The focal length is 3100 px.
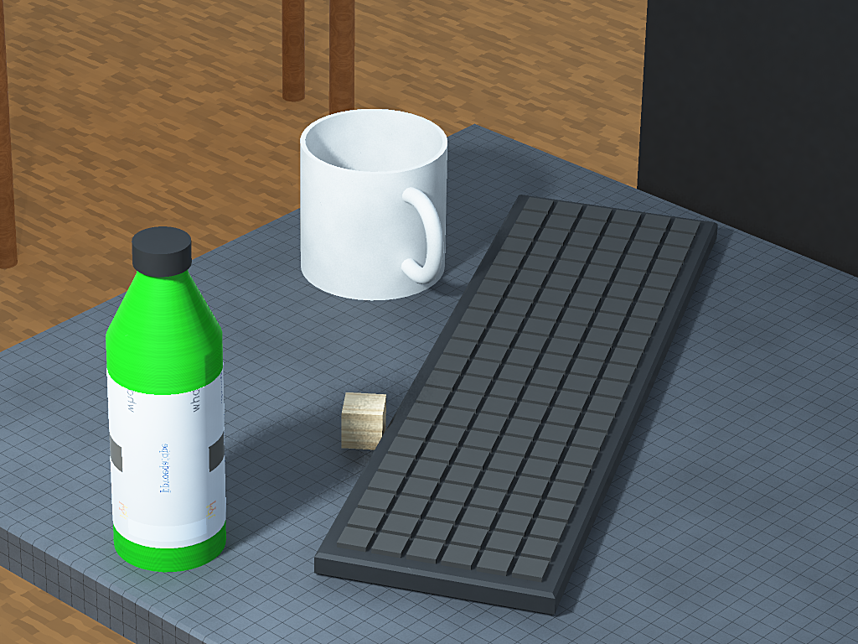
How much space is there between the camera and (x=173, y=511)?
1612 millimetres

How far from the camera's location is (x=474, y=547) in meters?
1.63

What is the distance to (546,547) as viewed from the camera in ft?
5.34

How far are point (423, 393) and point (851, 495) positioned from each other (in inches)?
9.77

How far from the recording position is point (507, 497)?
1.67 metres

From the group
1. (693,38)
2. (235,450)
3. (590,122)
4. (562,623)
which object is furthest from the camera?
(590,122)

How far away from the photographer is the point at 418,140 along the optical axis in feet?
6.30

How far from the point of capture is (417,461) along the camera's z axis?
1.70m

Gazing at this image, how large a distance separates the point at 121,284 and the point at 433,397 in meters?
1.70

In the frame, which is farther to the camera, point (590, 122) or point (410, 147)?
point (590, 122)

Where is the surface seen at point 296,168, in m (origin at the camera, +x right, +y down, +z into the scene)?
(-0.158, -0.181, 3.677)

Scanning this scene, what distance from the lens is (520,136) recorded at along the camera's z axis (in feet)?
12.35

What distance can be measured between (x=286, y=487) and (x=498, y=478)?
0.387 ft

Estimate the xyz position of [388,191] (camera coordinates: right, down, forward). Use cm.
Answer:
(-2.4, -7.8, 185.4)

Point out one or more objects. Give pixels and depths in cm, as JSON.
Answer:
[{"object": "block", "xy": [363, 420], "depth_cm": 173.1}, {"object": "mug", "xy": [373, 211], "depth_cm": 186.0}]

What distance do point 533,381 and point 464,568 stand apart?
193mm

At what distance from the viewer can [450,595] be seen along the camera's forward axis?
1.61 meters

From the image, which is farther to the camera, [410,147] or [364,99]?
[364,99]
